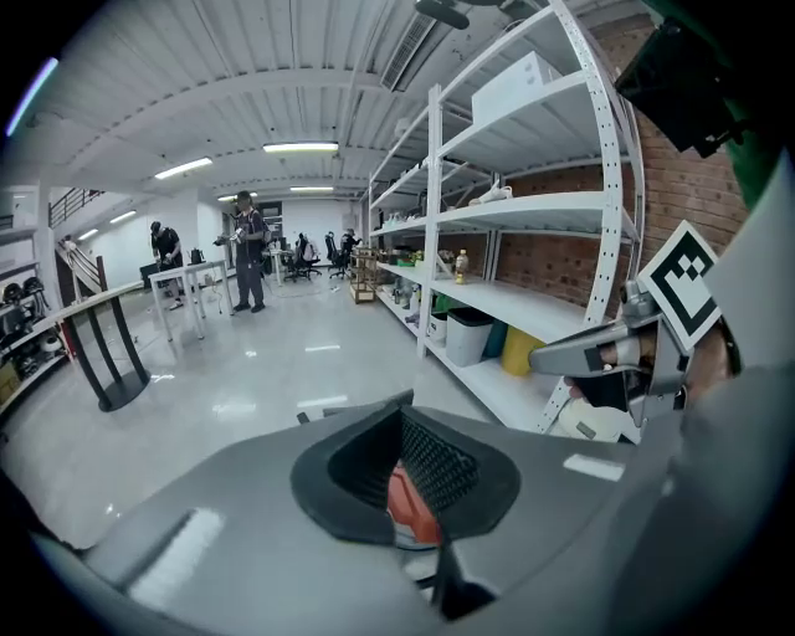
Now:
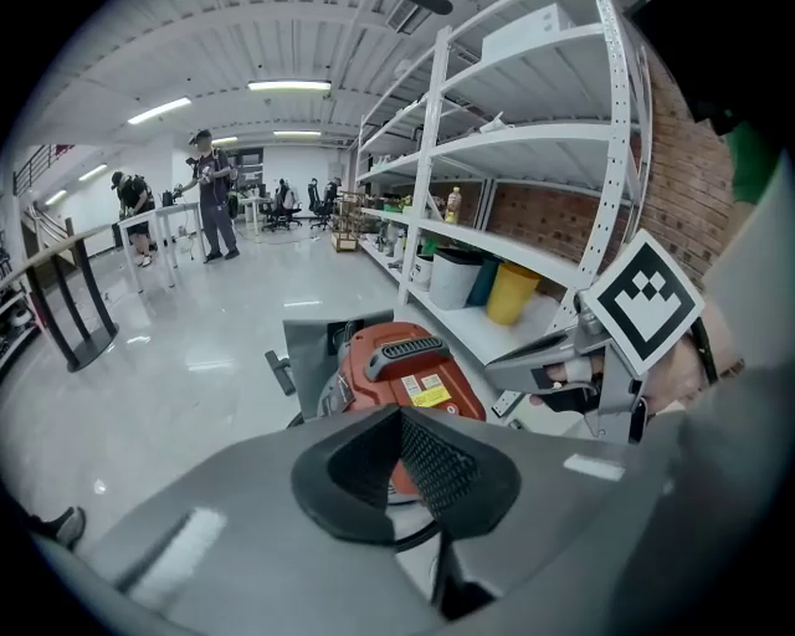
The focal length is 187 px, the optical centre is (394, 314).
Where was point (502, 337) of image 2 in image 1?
[517, 389]
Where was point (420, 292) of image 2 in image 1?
[437, 348]
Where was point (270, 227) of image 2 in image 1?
[291, 278]
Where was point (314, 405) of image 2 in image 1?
hidden
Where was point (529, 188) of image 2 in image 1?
[532, 235]
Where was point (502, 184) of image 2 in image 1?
[506, 234]
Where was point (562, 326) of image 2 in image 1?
[566, 388]
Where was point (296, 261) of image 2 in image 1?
[318, 315]
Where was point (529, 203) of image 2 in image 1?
[534, 250]
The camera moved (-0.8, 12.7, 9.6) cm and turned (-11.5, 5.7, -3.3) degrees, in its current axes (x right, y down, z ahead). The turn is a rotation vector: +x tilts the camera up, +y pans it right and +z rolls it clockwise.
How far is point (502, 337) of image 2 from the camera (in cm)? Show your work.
Same point in image 1: (517, 389)
Lens distortion: too large to triangulate
Depth ≈ 81.9 cm
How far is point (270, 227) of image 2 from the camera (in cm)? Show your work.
Same point in image 1: (291, 278)
Lens distortion: too large to triangulate
Depth ≈ 387.1 cm
